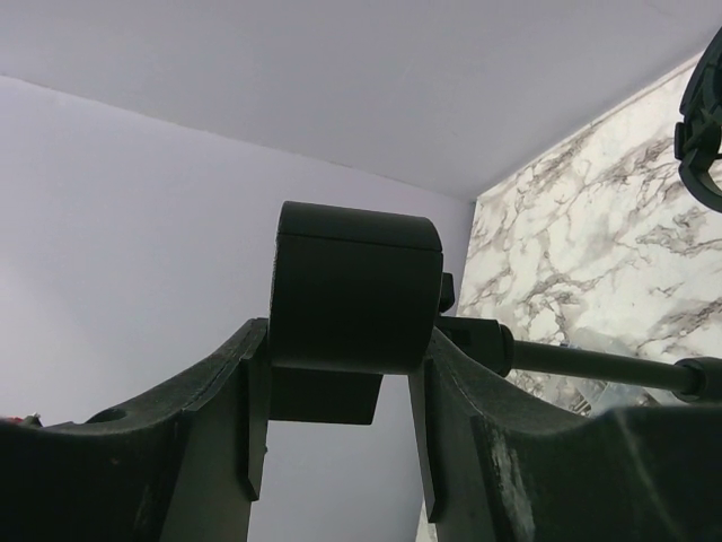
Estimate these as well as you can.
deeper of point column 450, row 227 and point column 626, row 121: point column 450, row 227
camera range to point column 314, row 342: 118 millimeters
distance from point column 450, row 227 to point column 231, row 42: 512 millimeters
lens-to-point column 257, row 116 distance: 711 millimeters
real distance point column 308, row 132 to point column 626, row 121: 465 millimeters
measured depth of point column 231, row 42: 541 millimeters
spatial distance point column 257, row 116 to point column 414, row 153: 262 millimeters
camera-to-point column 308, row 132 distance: 733 millimeters
